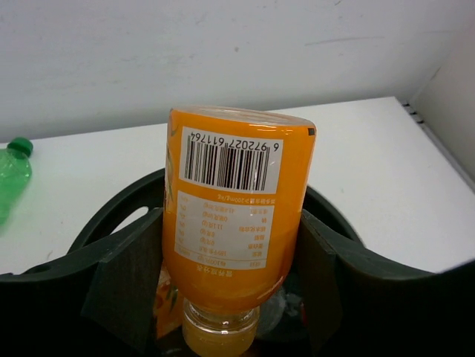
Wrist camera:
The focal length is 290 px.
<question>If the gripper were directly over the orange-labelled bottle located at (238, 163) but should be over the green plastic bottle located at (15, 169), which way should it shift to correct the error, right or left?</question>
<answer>Left.</answer>
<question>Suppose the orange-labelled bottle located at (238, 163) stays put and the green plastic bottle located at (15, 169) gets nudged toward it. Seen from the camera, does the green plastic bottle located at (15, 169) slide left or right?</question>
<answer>Right.</answer>
